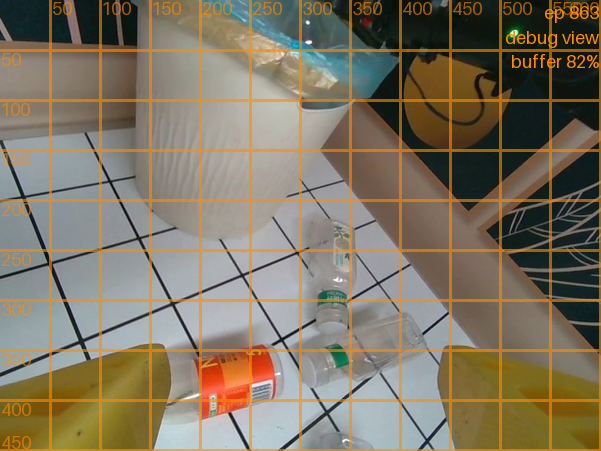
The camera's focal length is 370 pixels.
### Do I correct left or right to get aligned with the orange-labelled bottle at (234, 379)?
left

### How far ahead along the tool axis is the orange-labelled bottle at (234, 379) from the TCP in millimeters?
around 188 mm

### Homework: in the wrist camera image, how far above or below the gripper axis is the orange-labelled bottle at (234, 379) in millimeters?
down 220 mm

